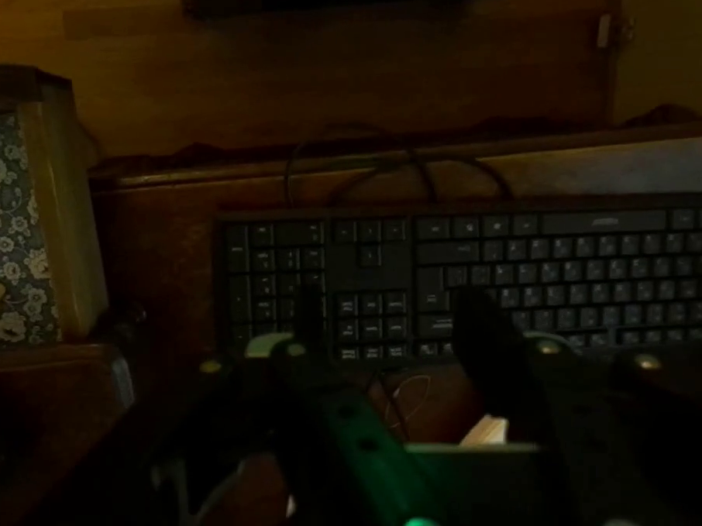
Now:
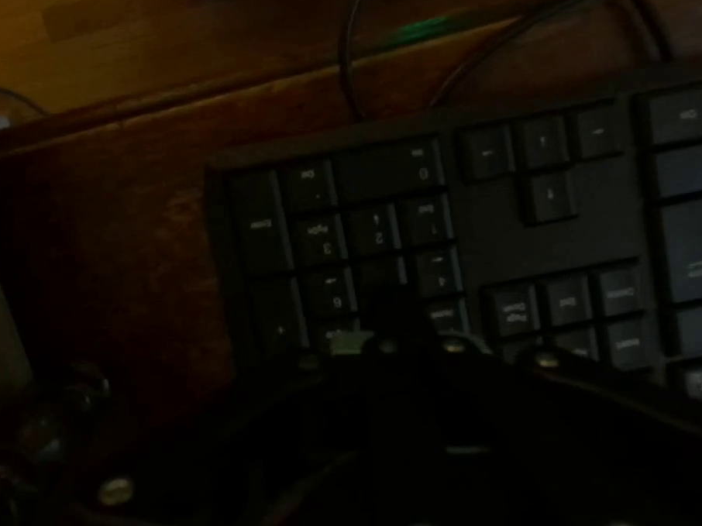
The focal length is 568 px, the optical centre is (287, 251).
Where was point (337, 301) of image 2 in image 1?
[266, 289]
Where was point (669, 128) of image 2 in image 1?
[426, 233]
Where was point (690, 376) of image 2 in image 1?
[422, 346]
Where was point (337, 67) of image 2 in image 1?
[283, 177]
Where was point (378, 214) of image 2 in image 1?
[291, 252]
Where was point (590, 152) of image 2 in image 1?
[390, 238]
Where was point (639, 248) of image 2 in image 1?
[407, 284]
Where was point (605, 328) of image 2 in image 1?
[386, 319]
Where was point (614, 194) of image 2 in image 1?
[398, 259]
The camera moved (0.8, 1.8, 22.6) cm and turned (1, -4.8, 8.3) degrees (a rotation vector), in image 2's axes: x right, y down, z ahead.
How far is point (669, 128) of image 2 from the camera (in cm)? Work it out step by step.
Match in image 1: (426, 233)
Lens distortion: small
Corrected for the turn = (426, 233) rotated by (-1, 4.8, -8.3) degrees = (474, 219)
Disparity in x = 474 - 669 = -195 px
Pixels from centre = 474 - 287 = 187 px
Depth = (focal length * move right - pixels from centre * move ahead) / disparity = (568 * 0.8 - 187 * 22.6) / (-195) = (454.4 - 4226.2) / (-195) = -3771.8 / (-195) = 19.3 cm
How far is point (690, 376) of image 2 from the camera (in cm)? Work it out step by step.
Match in image 1: (422, 346)
Lens distortion: small
Corrected for the turn = (422, 346) rotated by (-1, 4.8, -8.3) degrees = (487, 334)
Disparity in x = 487 - 690 = -203 px
Pixels from centre = 487 - 287 = 200 px
Depth = (focal length * move right - pixels from centre * move ahead) / disparity = (568 * 0.8 - 200 * 22.6) / (-203) = (454.4 - 4520) / (-203) = -4065.6 / (-203) = 20.0 cm
